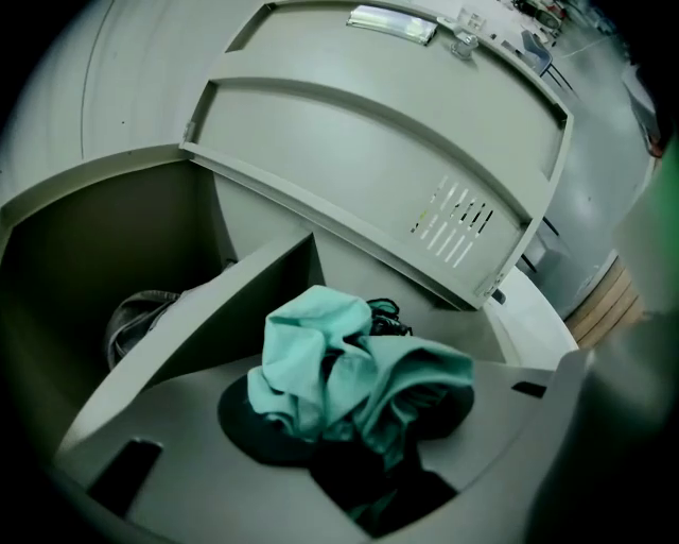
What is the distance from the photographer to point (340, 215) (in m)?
0.130

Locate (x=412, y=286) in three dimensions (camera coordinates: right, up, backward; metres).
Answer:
(0.084, -0.020, -0.177)

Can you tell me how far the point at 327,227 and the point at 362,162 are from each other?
0.065 m

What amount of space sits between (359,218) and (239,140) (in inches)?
6.09

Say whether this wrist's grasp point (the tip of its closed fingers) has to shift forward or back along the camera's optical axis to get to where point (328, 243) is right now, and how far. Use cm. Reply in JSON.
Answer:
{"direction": "forward", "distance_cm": 6.8}

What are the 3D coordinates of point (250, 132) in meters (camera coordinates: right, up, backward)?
(-0.092, 0.141, -0.121)

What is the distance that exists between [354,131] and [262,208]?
0.455 feet

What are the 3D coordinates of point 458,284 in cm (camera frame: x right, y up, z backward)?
(10.8, -1.3, -12.6)

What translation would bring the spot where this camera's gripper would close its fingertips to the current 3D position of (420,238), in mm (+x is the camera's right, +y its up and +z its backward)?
(60, 80, -16)

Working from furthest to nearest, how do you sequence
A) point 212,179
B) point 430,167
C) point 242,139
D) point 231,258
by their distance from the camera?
1. point 231,258
2. point 212,179
3. point 242,139
4. point 430,167

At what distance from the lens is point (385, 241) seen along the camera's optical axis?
13.0 centimetres

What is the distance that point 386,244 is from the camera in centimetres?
13.1

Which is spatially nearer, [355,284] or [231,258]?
[355,284]

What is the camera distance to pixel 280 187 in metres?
0.133

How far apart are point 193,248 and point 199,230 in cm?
3.9

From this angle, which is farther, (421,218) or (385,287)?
(385,287)

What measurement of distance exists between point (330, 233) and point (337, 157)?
75mm

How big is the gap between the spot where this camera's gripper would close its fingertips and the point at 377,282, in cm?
9.2

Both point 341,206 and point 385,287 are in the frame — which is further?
point 385,287

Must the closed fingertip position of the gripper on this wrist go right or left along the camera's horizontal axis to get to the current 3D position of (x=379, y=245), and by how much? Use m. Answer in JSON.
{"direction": "right", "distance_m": 0.026}

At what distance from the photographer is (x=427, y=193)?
113 millimetres

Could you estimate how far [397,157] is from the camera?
10.9cm

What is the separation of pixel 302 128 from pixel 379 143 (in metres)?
0.070

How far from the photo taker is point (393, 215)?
0.125m

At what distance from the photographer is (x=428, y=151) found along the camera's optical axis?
10.0 centimetres

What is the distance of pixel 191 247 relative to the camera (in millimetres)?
234

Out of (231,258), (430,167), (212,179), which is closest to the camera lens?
(430,167)
